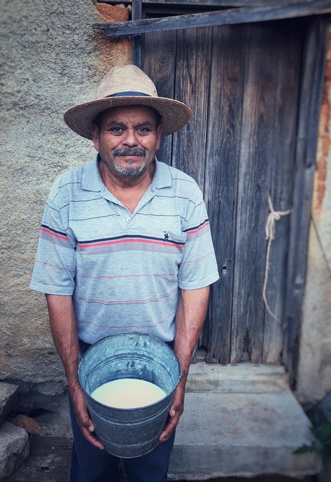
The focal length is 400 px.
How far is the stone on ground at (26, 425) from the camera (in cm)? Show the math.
Endpoints: (15, 416), (40, 433)
True span ≈ 21.8 cm
Span in the image = √((40 - 15)² + (433 - 416)²) = 30 px
Distance from the camera = focal length · true span / span in the image = 400 · 21.8 / 30 = 290.7 cm
